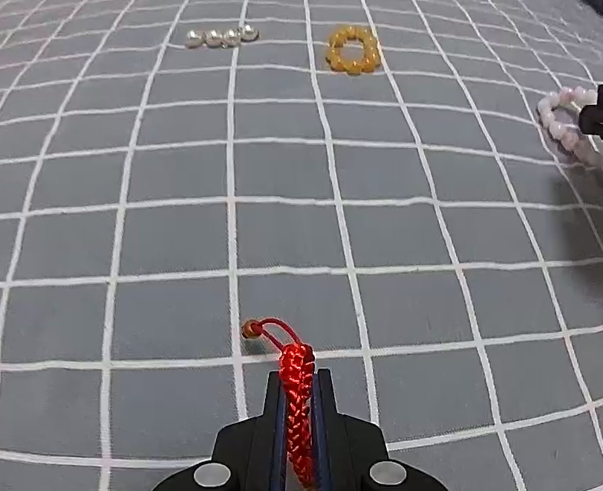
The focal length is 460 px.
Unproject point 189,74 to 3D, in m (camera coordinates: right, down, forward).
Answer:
(-0.068, -0.105, 0.260)

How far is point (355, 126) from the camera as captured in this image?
0.243m

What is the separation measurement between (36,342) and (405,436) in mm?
145

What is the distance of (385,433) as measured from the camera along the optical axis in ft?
0.495

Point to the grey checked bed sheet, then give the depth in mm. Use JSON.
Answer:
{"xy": [121, 207], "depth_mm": 195}

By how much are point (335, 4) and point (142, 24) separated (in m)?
0.158

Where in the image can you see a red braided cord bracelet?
(298, 409)

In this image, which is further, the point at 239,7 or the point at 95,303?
the point at 239,7

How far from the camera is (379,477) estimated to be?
0.225 feet

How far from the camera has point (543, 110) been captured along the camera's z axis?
263 mm

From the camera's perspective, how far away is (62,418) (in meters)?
0.139

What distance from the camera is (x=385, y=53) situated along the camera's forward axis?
29.8 centimetres

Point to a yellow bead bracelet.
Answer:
(353, 49)

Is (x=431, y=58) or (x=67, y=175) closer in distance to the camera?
(x=67, y=175)

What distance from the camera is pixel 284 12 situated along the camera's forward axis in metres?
0.328

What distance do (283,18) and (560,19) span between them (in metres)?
0.341

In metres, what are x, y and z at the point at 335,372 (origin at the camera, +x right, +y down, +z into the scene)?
(0.012, 0.046, 0.163)

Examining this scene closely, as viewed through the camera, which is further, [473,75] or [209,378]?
[473,75]

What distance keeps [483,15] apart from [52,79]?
0.376 metres

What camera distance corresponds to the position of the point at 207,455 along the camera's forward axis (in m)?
0.138
